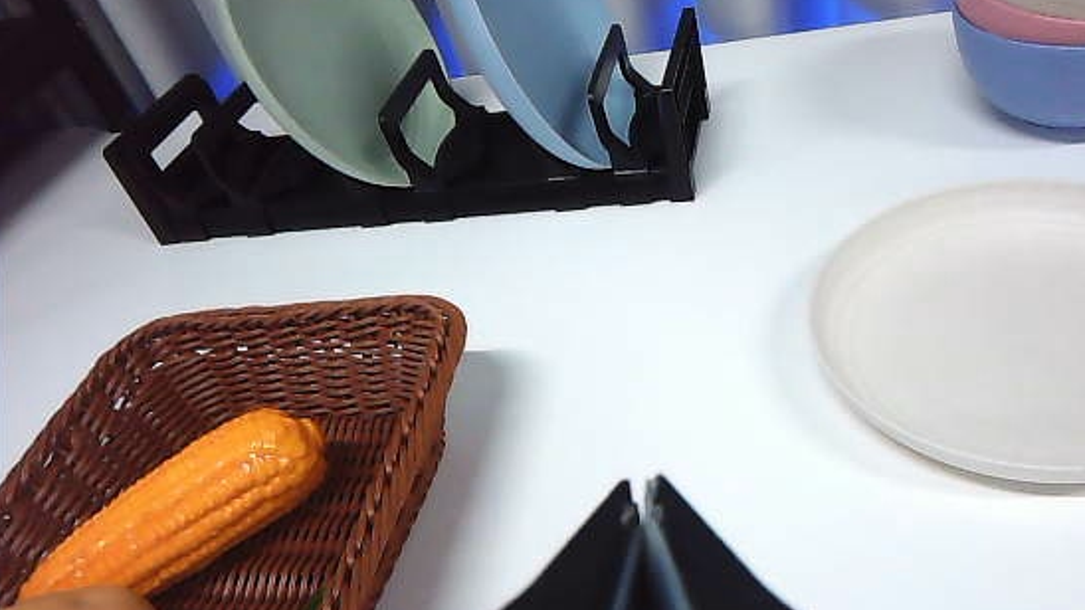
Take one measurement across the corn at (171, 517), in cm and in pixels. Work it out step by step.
True size ≈ 4.7 cm
Edges: (145, 476), (204, 568)
Size in the image = √((204 − 145)² + (568 − 476)²) = 109 px
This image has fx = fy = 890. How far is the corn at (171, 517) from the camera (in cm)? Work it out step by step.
Distance = focal length × true size ÷ size in the image = 890 × 4.7 ÷ 109 = 38.4 cm
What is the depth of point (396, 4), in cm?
67.5
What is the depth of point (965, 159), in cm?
55.8
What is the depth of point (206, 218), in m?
0.657
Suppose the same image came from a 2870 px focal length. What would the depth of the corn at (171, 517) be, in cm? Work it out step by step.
Distance = focal length × true size ÷ size in the image = 2870 × 4.7 ÷ 109 = 123.8 cm
